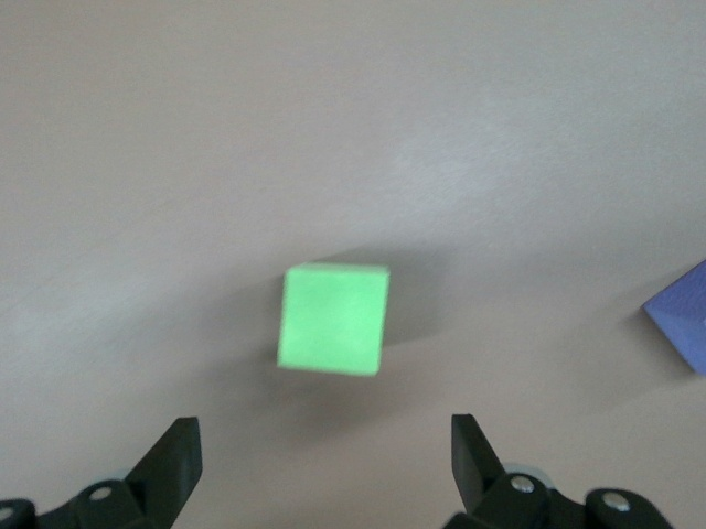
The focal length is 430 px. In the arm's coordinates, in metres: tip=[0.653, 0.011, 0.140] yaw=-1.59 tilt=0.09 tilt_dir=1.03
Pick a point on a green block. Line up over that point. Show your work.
Green block: at (333, 320)
Going straight down, the gripper lands at: (347, 357)
Error right in the image ~ -0.007 m
Error up in the image ~ 0.023 m
Image right, in the arm's axes = (cos(yaw), sin(yaw)) = (cos(-1.59), sin(-1.59)) = (-0.019, -1.000)
Image up, in the arm's axes = (-sin(yaw), cos(yaw)) = (1.000, -0.019)
Move = error right * image right + error up * image up = -0.007 * (-0.019, -1.000) + 0.023 * (1.000, -0.019) = (0.023, 0.007) m
Goal = tip + move = (0.653, 0.011) + (0.023, 0.007) = (0.676, 0.018) m
Distance to move = sqrt(0.023**2 + 0.007**2) = 0.024 m
Lined up before the move (within 0.02 m)? 0.024 >= 0.02, so no
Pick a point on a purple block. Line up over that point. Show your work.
Purple block: at (683, 320)
Going straight down, the gripper lands at: (347, 357)
Error right in the image ~ 0.205 m
Error up in the image ~ 0.018 m
Image right, in the arm's axes = (cos(yaw), sin(yaw)) = (cos(-1.59), sin(-1.59)) = (-0.019, -1.000)
Image up, in the arm's axes = (-sin(yaw), cos(yaw)) = (1.000, -0.019)
Move = error right * image right + error up * image up = 0.205 * (-0.019, -1.000) + 0.018 * (1.000, -0.019) = (0.014, -0.205) m
Goal = tip + move = (0.653, 0.011) + (0.014, -0.205) = (0.667, -0.194) m
Distance to move = sqrt(0.014**2 + (-0.205)**2) = 0.205 m
Lined up before the move (within 0.02 m)? 0.205 >= 0.02, so no
